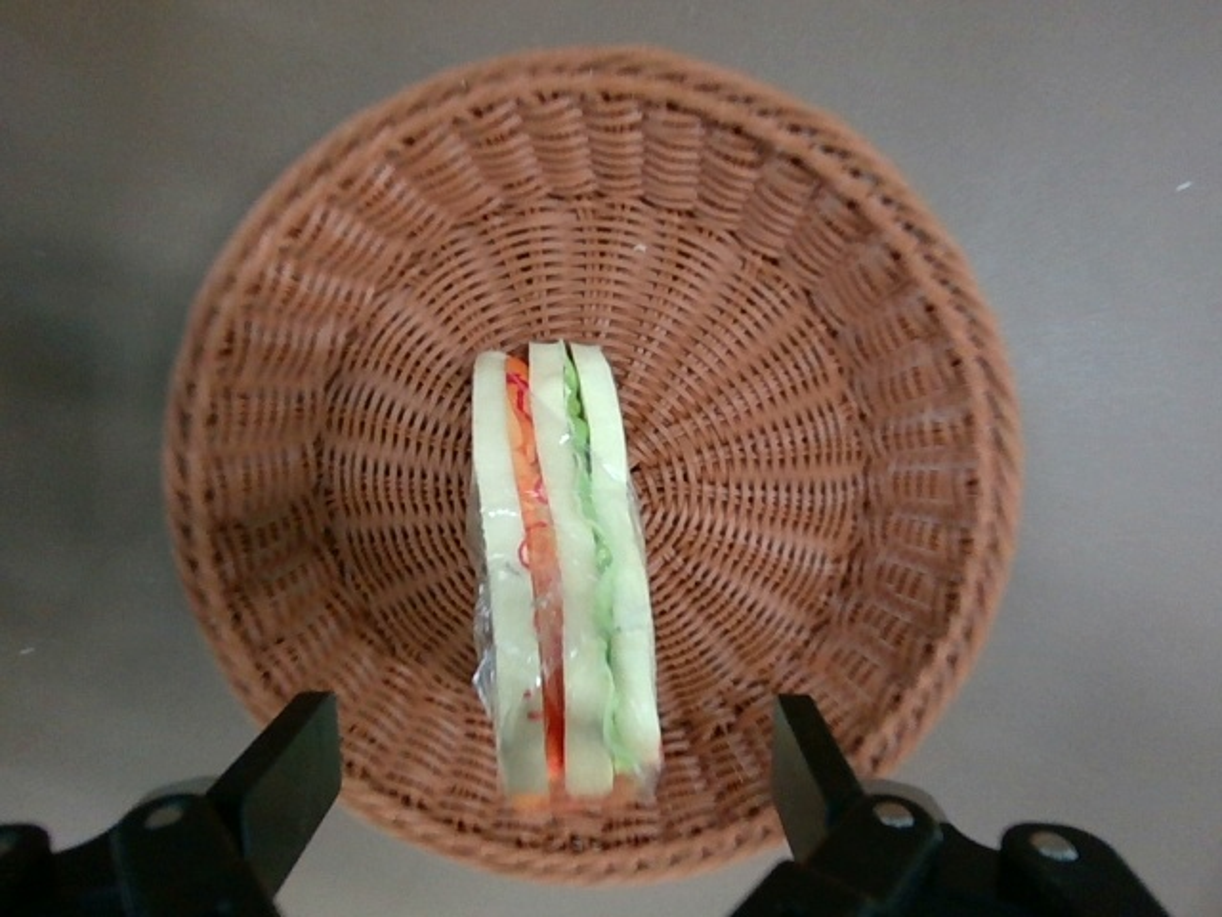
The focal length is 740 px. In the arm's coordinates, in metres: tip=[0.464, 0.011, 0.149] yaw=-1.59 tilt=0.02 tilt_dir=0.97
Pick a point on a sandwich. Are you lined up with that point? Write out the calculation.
Sandwich: pixel (558, 574)
Going straight down, the gripper lands at: (575, 626)
Offset right in the image ≈ -0.005 m
Offset up in the image ≈ 0.013 m
Image right, in the arm's axes = (cos(yaw), sin(yaw)) = (cos(-1.59), sin(-1.59)) = (-0.019, -1.000)
Image up, in the arm's axes = (-sin(yaw), cos(yaw)) = (1.000, -0.019)
Move = offset right · image right + offset up · image up = -0.005 · (-0.019, -1.000) + 0.013 · (1.000, -0.019) = (0.013, 0.005) m
Goal = tip + move = (0.464, 0.011) + (0.013, 0.005) = (0.477, 0.016) m
Distance to move = √(0.013² + 0.005²) = 0.014 m
Lined up (within 0.02 m)? 0.014 < 0.02, so yes
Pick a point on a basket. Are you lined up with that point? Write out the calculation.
Basket: pixel (821, 383)
Going straight down, the gripper lands at: (575, 626)
Offset right in the image ≈ 0.090 m
Offset up in the image ≈ 0.065 m
Image right, in the arm's axes = (cos(yaw), sin(yaw)) = (cos(-1.59), sin(-1.59)) = (-0.019, -1.000)
Image up, in the arm's axes = (-sin(yaw), cos(yaw)) = (1.000, -0.019)
Move = offset right · image right + offset up · image up = 0.090 · (-0.019, -1.000) + 0.065 · (1.000, -0.019) = (0.063, -0.091) m
Goal = tip + move = (0.464, 0.011) + (0.063, -0.091) = (0.527, -0.080) m
Distance to move = √(0.063² + (-0.091)²) = 0.111 m
Lined up (within 0.02 m)? 0.111 ≥ 0.02, so no
